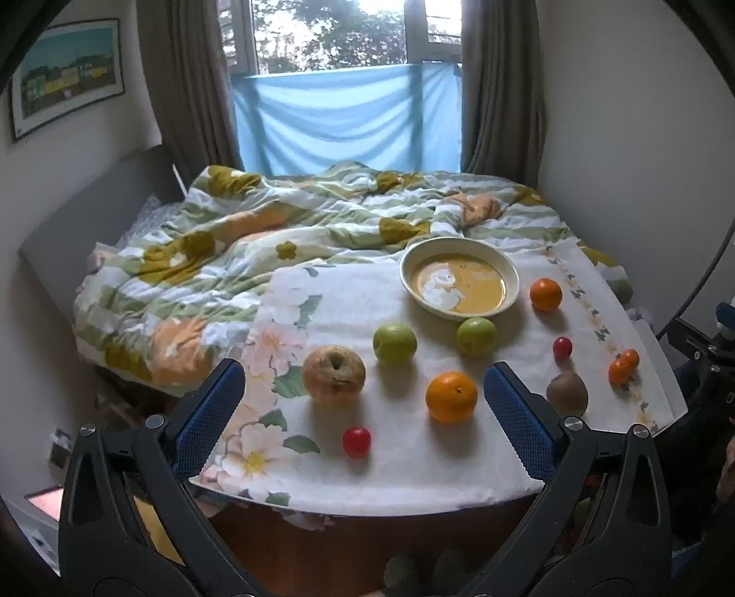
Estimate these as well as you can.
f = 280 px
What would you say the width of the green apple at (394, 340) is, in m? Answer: 0.053 metres.
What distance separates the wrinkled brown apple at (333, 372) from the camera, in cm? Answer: 28.5 centimetres.
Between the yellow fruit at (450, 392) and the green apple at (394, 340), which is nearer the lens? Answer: The yellow fruit.
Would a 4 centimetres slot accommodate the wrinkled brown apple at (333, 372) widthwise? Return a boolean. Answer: False
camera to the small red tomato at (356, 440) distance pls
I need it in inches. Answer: 10.1 inches.
